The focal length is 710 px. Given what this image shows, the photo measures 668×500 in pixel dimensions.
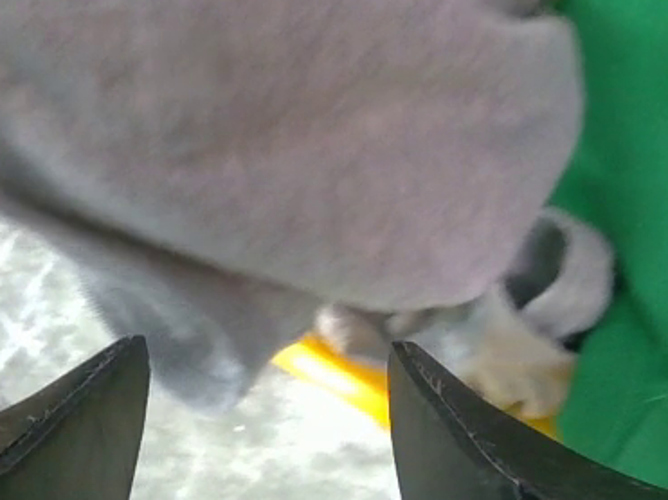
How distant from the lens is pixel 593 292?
217 mm

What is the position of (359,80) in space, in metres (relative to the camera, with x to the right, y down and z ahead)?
(0.005, -0.034, 0.145)

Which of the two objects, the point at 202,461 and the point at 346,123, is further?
the point at 202,461

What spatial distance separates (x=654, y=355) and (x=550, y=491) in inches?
5.84

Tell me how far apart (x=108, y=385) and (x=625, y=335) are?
0.515 ft

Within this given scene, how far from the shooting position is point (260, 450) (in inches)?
13.47

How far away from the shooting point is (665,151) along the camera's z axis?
0.209 metres

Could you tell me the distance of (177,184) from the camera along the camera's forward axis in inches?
4.84

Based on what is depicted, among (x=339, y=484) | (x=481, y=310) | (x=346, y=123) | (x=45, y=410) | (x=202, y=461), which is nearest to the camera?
(x=45, y=410)

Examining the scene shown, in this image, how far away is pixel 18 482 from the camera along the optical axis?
78mm

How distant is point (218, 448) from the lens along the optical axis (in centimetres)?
35.5

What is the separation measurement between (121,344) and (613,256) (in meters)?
0.152

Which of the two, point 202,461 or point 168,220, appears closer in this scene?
point 168,220

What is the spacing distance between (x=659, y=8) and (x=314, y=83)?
0.132m

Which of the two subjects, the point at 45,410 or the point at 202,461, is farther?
the point at 202,461

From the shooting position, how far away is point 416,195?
15.7 centimetres

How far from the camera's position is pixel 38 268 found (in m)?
0.452

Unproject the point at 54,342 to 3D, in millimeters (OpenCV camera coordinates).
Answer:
(-175, 58, 431)

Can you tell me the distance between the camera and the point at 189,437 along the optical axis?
365 mm

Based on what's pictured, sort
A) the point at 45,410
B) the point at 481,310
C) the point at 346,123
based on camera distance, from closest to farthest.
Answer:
the point at 45,410
the point at 346,123
the point at 481,310

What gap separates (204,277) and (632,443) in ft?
0.455

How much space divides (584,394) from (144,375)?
137 mm

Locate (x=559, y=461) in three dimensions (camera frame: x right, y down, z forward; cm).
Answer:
(2.7, 2.5, 8.5)
